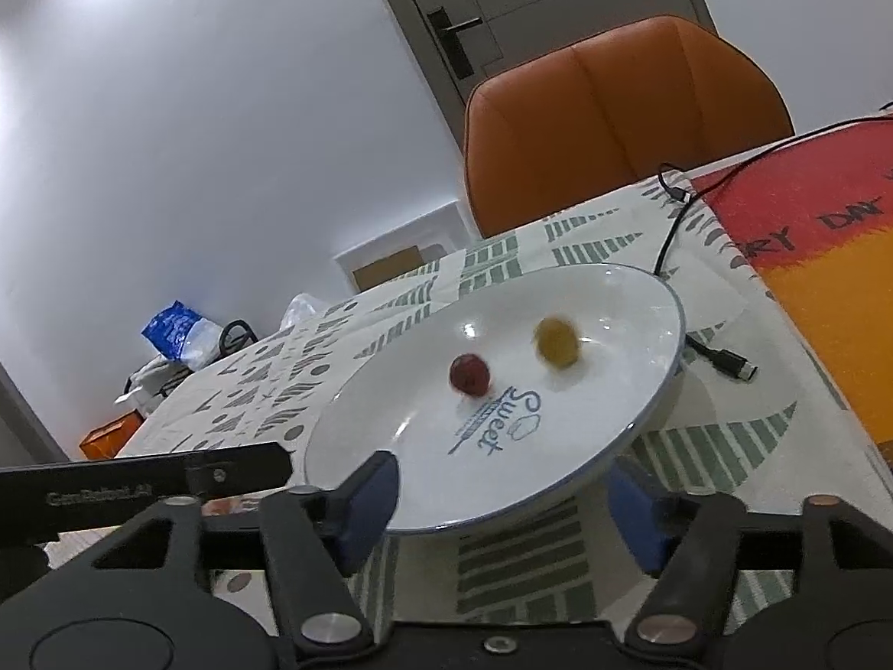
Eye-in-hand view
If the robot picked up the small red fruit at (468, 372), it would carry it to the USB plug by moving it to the right in the frame.
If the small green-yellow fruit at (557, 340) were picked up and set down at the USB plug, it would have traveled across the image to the right.
